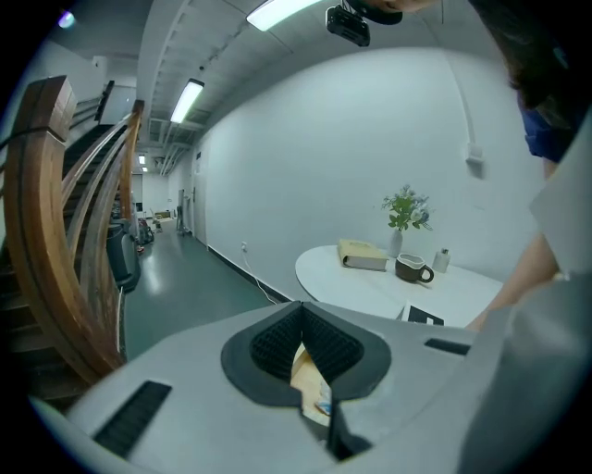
Of the white table at (348, 285) and point (247, 282), which lies nearer to the camera?
Answer: It looks like the white table at (348, 285) is nearer.
Which of point (301, 112) and the mug at (411, 269) is at the front, depth-wise?
Answer: It's the mug at (411, 269).
Depth reading at point (382, 143)?
Answer: Roughly 24.3 in.
Tell me if the book at (363, 255) is beyond 10 in from the camera.
Answer: Yes
Guess how far point (249, 234) is from the lens.
Answer: About 54.8 in from the camera.
Checking: how far is point (371, 258) from my camera right now?
Answer: 17.1 in or so.
